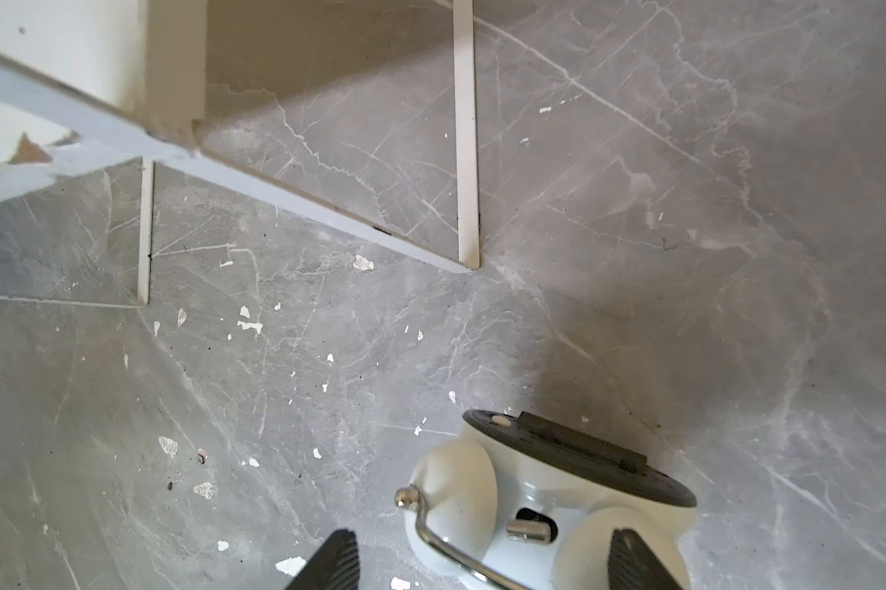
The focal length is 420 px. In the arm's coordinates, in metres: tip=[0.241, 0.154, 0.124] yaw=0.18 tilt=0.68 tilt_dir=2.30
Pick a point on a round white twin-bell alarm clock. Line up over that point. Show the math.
Round white twin-bell alarm clock: pixel (542, 486)
Spot straight below the gripper: (499, 528)
Error right in the image ≈ 0.009 m
Error up in the image ≈ 0.009 m
Image right, in the arm's axes = (cos(yaw), sin(yaw)) = (cos(0.18), sin(0.18)) = (0.984, 0.179)
Image up, in the arm's axes = (-sin(yaw), cos(yaw)) = (-0.179, 0.984)
Move = error right × image right + error up × image up = 0.009 × (0.984, 0.179) + 0.009 × (-0.179, 0.984) = (0.007, 0.010) m
New position = tip + move = (0.241, 0.154) + (0.007, 0.010) = (0.248, 0.164) m
Length of the move = √(0.007² + 0.010²) = 0.012 m
Lined up before moving (within 0.02 m)? 0.012 < 0.02, so yes
